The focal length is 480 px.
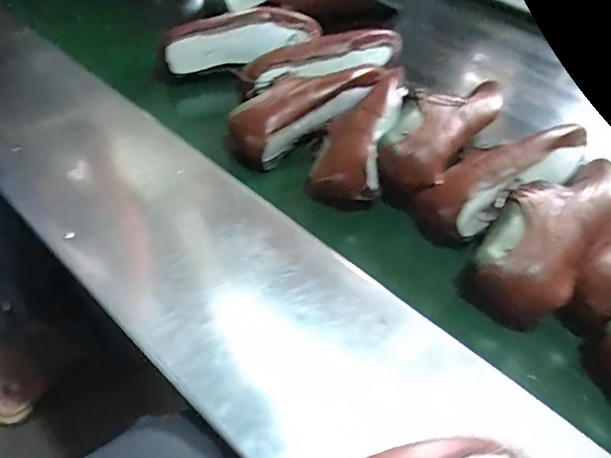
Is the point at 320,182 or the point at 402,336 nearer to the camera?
the point at 402,336

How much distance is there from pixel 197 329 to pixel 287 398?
0.114 metres

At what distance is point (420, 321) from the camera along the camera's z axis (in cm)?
50.3

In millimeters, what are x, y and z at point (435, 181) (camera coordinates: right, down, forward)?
(163, -60, 603)

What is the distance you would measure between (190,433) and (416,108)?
19.05 inches

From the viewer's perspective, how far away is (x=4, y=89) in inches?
32.99

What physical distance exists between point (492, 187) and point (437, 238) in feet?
0.296

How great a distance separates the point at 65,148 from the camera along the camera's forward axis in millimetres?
912

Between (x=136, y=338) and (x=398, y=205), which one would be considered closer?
(x=136, y=338)

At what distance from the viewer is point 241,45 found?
803mm

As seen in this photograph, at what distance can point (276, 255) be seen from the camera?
0.547 m

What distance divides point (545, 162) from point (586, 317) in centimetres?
20.3

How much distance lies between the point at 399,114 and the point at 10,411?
103.9 cm

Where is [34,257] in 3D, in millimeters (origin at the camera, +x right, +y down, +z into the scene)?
(-391, 41, 689)

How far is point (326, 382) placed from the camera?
0.457 metres

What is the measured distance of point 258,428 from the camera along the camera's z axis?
427 millimetres

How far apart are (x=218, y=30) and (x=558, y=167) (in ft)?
1.806

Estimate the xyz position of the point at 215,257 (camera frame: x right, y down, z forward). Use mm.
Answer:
(-103, 32, 545)

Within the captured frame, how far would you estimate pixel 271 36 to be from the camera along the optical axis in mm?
815

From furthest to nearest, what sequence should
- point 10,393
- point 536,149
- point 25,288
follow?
point 10,393 → point 25,288 → point 536,149

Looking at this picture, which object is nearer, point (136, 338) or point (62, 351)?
point (136, 338)

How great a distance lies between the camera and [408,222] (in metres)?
0.622

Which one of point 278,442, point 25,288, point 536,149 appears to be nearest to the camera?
point 278,442
